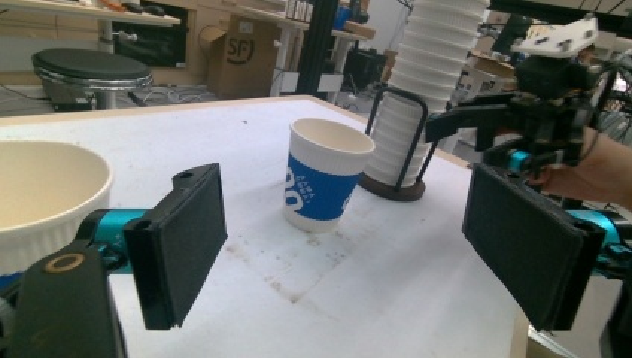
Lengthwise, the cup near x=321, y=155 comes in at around 0.11 m.
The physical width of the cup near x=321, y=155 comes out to 0.06 m.
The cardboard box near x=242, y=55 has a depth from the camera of 2.60 m.
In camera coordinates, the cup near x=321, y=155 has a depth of 0.26 m.
